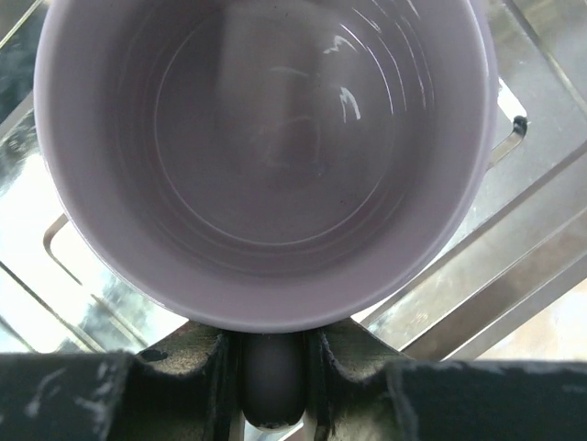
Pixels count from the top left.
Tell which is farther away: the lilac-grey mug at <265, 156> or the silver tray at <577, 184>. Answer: The silver tray
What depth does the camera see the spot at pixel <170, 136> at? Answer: 5.1 in
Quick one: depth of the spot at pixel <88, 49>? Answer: 3.4 in
